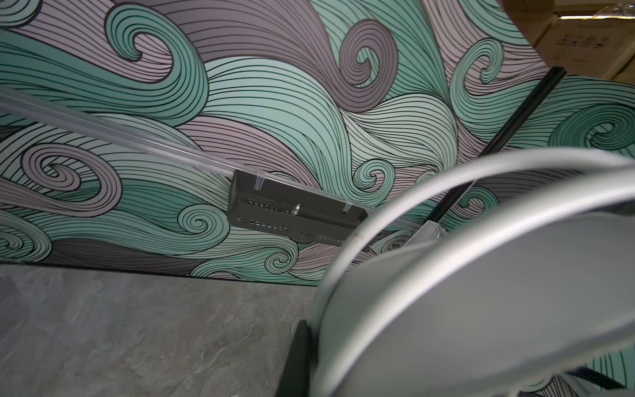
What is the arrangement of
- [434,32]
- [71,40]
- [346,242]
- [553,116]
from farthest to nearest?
[553,116], [434,32], [71,40], [346,242]

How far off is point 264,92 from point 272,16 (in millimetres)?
127

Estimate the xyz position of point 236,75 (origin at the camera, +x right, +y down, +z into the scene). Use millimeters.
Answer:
(-158, -249, 463)

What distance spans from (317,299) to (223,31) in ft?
1.662

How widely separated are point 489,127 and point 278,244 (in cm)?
76.7

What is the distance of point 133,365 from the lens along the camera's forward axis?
491 millimetres

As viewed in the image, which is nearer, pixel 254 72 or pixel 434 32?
pixel 254 72

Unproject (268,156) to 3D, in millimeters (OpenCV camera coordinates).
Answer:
(-115, -115, 580)

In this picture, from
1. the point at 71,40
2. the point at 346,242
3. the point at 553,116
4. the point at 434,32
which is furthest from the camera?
the point at 553,116

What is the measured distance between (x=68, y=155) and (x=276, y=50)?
0.483 meters

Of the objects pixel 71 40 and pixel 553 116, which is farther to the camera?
pixel 553 116

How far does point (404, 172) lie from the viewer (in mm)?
721

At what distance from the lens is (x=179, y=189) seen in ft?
1.876

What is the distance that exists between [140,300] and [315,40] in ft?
2.426

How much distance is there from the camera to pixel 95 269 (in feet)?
2.006

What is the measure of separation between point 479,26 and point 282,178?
1.915ft

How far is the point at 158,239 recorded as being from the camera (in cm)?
63.3

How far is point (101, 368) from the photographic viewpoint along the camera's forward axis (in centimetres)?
46.6

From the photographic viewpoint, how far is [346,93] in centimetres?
53.8

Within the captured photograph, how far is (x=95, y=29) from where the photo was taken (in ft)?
1.229

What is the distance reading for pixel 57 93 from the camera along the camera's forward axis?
0.406 meters

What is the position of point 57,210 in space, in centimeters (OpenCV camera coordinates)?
(-60.0, 1.4, 52.0)

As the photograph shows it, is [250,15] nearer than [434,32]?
Yes
